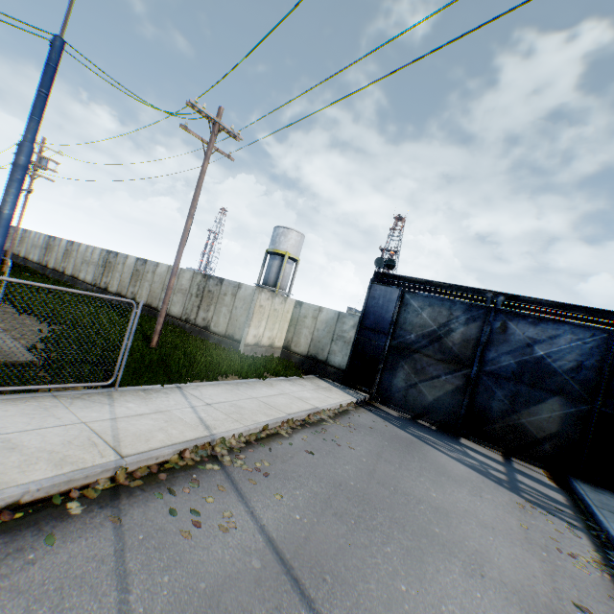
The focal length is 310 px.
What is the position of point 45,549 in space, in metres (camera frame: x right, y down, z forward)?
(-2.79, 2.59, 3.28)

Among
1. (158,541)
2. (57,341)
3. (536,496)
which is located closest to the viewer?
(158,541)

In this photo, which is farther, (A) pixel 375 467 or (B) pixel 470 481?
(B) pixel 470 481

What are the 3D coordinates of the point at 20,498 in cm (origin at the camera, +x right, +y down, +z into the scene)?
(-345, 231, 370)

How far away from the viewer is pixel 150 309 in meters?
19.2

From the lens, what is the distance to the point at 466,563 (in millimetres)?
4961

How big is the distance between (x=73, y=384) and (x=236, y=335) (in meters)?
9.00

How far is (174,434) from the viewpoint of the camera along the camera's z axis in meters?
6.04

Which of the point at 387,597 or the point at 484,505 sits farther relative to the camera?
the point at 484,505

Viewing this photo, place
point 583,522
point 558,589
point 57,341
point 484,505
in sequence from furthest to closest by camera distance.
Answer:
point 57,341 → point 583,522 → point 484,505 → point 558,589

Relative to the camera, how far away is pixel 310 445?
778 cm

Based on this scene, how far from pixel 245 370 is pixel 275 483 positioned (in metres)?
6.90

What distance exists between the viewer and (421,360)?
1413 centimetres

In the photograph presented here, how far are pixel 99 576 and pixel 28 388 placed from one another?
4.37m

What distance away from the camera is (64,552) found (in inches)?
130

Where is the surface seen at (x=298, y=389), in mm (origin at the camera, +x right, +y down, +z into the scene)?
(-328, 3300, 12352)

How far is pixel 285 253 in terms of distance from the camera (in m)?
37.3

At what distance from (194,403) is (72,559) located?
4.63 metres

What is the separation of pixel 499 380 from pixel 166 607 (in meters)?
13.3

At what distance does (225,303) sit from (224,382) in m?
6.49

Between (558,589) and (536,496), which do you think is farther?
(536,496)

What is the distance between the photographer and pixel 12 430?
4.77m

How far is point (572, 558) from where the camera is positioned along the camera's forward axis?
597 cm
